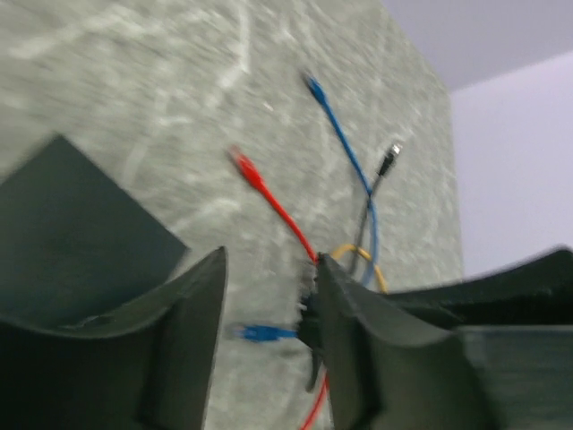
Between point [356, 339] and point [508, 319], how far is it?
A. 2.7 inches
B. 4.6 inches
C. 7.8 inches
B.
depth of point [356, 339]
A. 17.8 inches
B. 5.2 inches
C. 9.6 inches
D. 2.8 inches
D.
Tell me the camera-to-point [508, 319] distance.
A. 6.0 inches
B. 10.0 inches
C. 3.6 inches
A.
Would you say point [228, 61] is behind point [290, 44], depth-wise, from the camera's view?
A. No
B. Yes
A.
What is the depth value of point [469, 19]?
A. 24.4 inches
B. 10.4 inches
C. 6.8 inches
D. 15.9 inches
A.
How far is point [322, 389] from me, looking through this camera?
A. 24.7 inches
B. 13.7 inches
B.
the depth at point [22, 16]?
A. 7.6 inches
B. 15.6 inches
A.
